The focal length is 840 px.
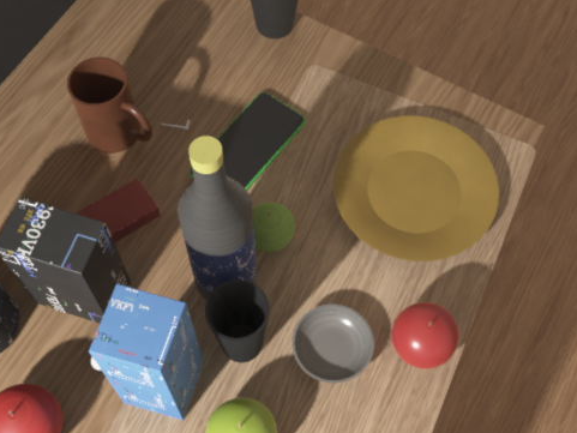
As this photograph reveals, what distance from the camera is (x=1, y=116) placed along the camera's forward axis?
3.715 feet

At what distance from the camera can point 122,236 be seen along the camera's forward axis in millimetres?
1050

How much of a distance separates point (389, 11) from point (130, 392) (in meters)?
1.414

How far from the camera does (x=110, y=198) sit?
3.452 ft

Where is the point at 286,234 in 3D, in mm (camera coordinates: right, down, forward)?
(-3, 22, 1008)

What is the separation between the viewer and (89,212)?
104.3 cm

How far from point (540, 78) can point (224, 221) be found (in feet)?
4.452

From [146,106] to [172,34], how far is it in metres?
0.125

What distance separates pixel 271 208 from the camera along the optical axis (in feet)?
3.315

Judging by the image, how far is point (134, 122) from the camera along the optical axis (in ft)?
3.572

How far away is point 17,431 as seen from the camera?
2.868 ft

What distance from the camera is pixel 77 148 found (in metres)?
1.111

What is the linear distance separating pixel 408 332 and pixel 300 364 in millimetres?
128

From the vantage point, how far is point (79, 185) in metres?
1.086

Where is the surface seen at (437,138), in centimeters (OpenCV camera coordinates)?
(19.6, -10.3, 110.6)

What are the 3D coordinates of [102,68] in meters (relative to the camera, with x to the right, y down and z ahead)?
(-0.233, -0.185, 1.059)
